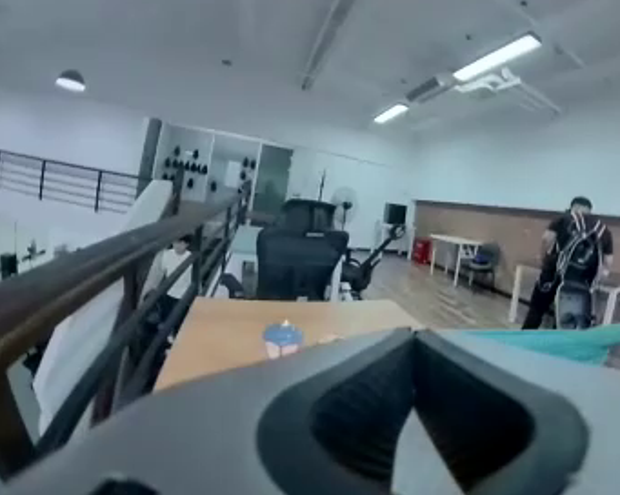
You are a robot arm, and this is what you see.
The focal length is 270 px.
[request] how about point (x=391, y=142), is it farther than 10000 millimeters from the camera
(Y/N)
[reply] N.
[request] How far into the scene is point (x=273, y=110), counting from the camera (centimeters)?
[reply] It's 543.2 centimeters away.
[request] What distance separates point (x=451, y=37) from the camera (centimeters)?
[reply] Roughly 244.3 centimeters from the viewpoint.
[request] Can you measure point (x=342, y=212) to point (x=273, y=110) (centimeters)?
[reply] About 256.7 centimeters.
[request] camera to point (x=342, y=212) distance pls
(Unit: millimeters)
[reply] 5715 millimeters or so.
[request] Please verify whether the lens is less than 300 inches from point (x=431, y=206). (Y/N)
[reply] Y.
